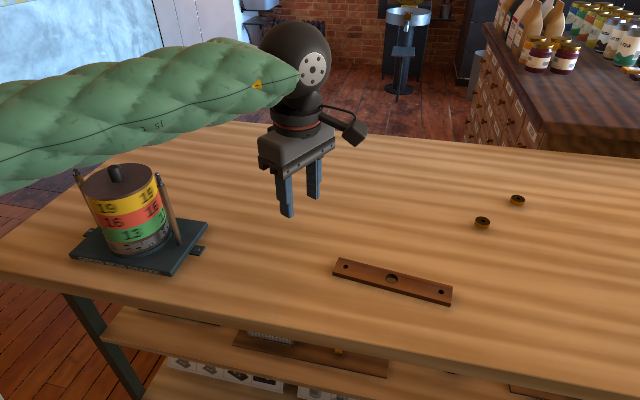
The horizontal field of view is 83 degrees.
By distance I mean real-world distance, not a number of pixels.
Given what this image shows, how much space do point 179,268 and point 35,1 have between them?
3.186 meters

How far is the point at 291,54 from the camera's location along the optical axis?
395 millimetres

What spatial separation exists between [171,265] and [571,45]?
54.69 inches

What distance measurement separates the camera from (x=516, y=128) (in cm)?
127.3

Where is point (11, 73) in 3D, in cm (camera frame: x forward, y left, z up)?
(259.9, 220.1, 90.2)

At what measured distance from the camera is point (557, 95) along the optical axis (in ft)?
3.604

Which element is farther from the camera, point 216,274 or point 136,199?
point 216,274

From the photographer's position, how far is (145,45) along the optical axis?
12.770 ft

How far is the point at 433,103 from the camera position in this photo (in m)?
3.441

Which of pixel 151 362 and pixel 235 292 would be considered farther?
pixel 151 362

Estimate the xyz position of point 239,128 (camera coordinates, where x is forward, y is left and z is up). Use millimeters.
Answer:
(1113, 246, 218)

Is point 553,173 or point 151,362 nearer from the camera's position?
point 553,173

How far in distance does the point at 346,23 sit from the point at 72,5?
8.774 ft

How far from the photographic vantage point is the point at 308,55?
0.398 m

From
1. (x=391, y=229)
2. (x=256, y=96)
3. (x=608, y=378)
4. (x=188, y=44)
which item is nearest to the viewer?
(x=256, y=96)

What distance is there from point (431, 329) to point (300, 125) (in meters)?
0.363

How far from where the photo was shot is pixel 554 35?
1.345 metres

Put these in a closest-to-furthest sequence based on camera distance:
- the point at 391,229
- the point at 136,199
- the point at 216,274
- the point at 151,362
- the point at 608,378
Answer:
the point at 608,378, the point at 136,199, the point at 216,274, the point at 391,229, the point at 151,362

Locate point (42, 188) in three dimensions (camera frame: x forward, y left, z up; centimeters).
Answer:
(235.3, 179.2, 7.4)

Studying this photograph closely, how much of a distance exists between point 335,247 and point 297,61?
38.9 cm

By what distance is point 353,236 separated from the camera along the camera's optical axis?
2.368 feet

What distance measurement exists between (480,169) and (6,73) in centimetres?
319.5

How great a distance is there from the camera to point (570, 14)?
1.740m
